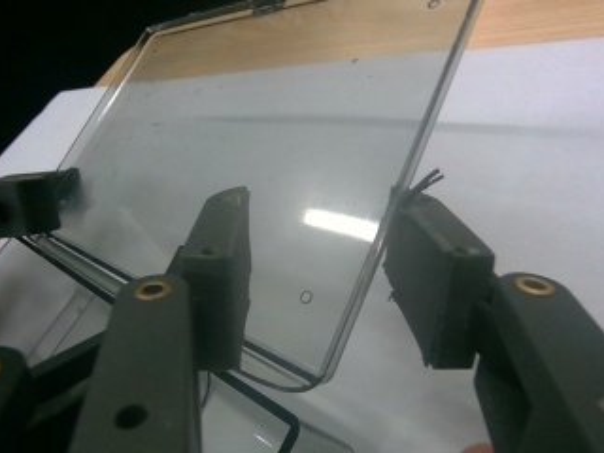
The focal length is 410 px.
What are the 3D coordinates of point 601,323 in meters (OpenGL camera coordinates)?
(0.074, -0.024, -0.103)

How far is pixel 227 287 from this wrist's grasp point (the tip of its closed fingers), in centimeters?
4.5

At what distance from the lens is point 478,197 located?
139 mm

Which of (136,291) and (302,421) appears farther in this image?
(302,421)

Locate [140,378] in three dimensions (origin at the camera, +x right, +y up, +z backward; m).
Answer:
(-0.019, -0.018, -0.049)

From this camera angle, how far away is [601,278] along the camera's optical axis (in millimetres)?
109

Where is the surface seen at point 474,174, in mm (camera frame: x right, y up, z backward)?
(60, 18, -145)

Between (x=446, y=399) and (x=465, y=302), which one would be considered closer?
(x=465, y=302)

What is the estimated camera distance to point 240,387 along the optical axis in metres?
0.137

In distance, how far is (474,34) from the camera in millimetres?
221

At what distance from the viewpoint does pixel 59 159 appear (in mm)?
338

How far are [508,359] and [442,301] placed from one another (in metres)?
0.013

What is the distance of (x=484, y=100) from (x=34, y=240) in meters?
0.196

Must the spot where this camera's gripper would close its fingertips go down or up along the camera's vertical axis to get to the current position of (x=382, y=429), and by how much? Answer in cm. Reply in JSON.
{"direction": "down", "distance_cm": 4.9}

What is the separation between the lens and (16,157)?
39.8 centimetres

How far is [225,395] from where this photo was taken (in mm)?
139

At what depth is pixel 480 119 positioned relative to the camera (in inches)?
6.20

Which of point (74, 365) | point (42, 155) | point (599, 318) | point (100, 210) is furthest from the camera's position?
point (42, 155)

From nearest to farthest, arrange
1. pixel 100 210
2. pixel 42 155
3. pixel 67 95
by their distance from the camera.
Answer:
pixel 100 210 → pixel 42 155 → pixel 67 95

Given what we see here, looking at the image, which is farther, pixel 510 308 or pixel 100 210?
pixel 100 210

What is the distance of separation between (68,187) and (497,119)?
19.7cm

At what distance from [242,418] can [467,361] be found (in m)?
0.084

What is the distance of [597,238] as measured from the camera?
115 millimetres

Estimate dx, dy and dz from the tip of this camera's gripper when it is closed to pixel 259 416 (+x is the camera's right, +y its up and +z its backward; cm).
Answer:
(-1.9, -5.4, -1.7)

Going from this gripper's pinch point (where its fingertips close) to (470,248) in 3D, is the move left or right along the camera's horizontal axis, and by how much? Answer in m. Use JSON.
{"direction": "right", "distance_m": 0.024}

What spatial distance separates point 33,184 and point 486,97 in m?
0.186
